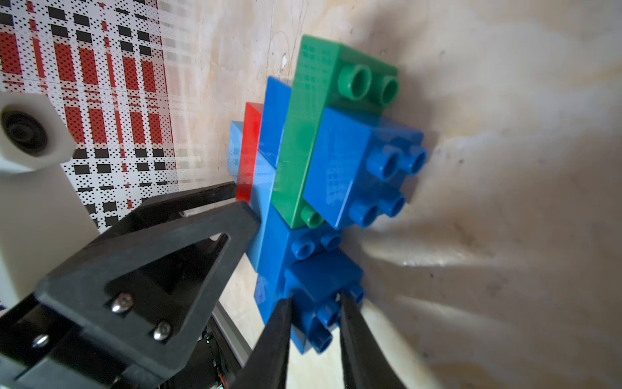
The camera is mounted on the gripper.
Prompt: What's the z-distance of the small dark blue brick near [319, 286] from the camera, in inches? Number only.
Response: 3.5

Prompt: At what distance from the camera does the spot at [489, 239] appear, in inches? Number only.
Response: 2.5

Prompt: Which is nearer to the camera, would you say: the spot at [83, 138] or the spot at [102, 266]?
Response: spot at [102, 266]

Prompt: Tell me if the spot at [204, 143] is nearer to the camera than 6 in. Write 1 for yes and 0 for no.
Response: 0

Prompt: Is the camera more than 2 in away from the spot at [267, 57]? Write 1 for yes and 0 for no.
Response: 1

